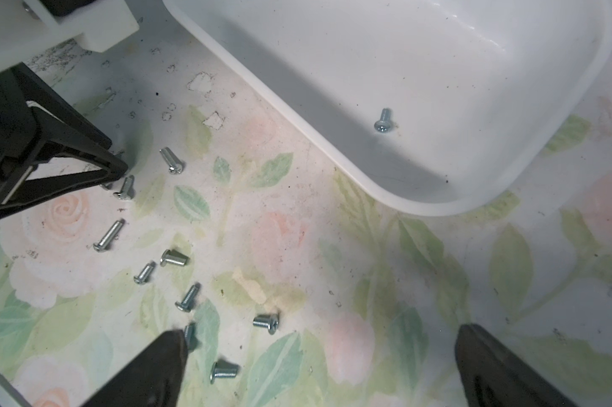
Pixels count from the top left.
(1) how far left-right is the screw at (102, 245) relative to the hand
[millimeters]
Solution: Left 159 mm.
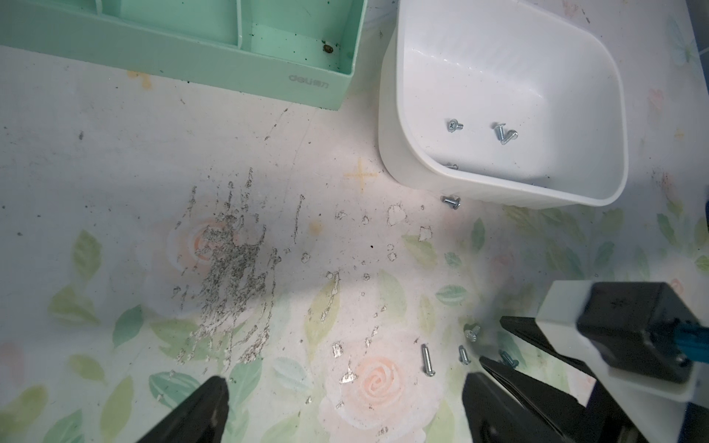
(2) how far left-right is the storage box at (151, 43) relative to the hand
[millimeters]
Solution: Left 134 mm.
